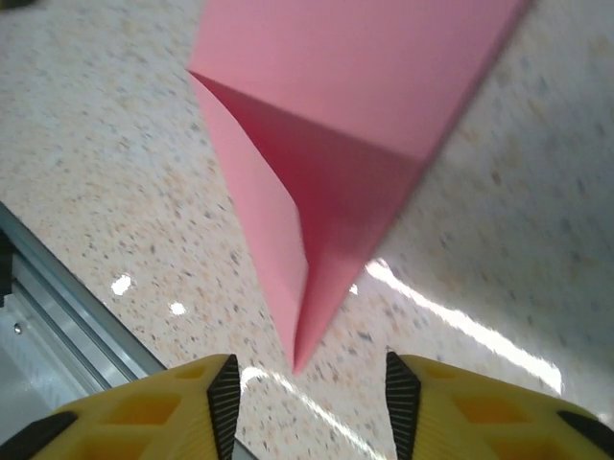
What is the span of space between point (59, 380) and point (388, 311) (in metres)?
0.29

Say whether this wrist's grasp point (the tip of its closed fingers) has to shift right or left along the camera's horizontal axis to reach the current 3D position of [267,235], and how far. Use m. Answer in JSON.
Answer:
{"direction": "left", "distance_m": 0.019}

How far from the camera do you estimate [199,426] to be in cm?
6.4

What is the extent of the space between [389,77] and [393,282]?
0.07 m

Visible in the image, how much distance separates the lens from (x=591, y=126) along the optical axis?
0.10 m

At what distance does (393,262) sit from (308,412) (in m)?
0.08

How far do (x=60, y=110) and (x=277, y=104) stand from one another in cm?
16.3

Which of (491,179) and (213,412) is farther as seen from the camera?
(491,179)

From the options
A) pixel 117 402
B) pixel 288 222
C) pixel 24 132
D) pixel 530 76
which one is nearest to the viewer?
pixel 117 402

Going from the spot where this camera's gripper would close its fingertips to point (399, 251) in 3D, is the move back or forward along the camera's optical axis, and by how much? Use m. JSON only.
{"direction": "forward", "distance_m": 0.035}

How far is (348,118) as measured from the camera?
0.422ft

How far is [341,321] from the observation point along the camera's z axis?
5.74 inches

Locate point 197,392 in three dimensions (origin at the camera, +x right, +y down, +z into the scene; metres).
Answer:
(-0.021, 0.030, 0.070)

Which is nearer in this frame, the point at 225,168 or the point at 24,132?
the point at 225,168

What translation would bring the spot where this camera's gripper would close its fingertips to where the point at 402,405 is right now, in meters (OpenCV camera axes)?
(0.019, 0.002, -0.013)

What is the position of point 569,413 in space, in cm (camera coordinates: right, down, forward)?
(4.3, 3.0, 6.1)

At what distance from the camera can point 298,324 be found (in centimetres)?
15.6

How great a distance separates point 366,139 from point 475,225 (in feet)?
0.15

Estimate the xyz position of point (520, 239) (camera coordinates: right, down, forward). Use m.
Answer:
(0.061, 0.002, 0.108)

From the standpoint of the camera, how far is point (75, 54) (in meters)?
0.21

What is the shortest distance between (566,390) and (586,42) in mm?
95

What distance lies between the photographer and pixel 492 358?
0.12 m

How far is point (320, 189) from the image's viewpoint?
139mm

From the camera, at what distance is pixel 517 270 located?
0.11 meters

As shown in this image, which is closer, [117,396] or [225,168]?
[117,396]

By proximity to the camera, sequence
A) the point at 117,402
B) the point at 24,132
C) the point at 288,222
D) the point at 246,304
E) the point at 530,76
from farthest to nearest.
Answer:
the point at 24,132
the point at 246,304
the point at 288,222
the point at 530,76
the point at 117,402

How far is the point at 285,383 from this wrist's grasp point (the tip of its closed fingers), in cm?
8.2
